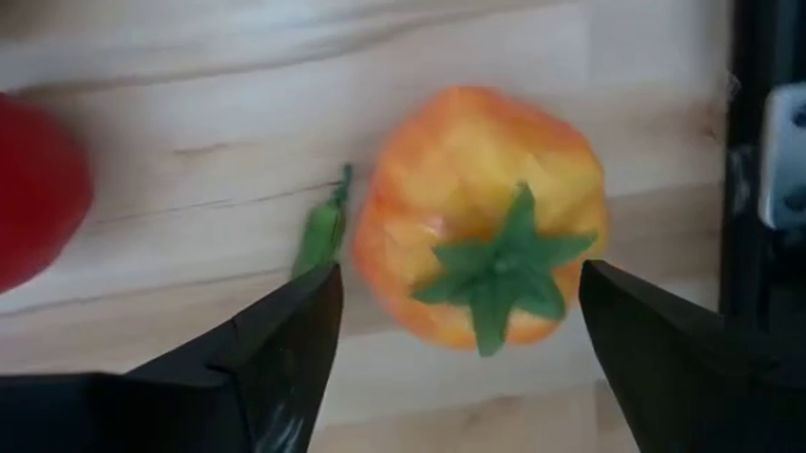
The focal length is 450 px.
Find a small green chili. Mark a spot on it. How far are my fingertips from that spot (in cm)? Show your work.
Where the fingertips would meet: pixel (465, 282), depth ≈ 10.9 cm
Small green chili: pixel (321, 235), depth ≈ 17.5 cm
Forward = object depth − fingertip depth = 17.5 − 10.9 = 6.6 cm
Right of the fingertips ≈ -4.9 cm
Down from the fingertips ≈ -0.7 cm
Straight-line distance = √(forward² + right² + down²) = √(6.6² + (-4.9)² + (-0.7)²) = 8.2 cm
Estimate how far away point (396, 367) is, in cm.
19.9
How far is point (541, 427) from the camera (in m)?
0.211
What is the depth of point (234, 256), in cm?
18.1
